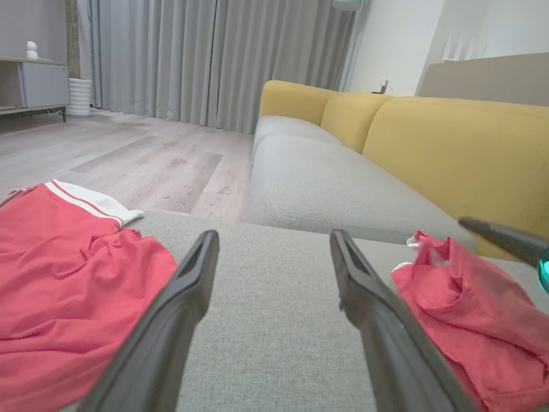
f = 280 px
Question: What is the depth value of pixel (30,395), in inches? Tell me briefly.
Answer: Pixel (30,395) lies at roughly 6.2 inches from the camera.

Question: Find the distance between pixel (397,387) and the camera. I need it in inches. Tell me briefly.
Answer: Seen from the camera, pixel (397,387) lies at a depth of 2.2 inches.

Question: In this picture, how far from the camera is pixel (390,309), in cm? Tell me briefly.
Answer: The camera is separated from pixel (390,309) by 6.9 centimeters.

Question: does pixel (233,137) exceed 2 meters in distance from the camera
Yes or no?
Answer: Yes.

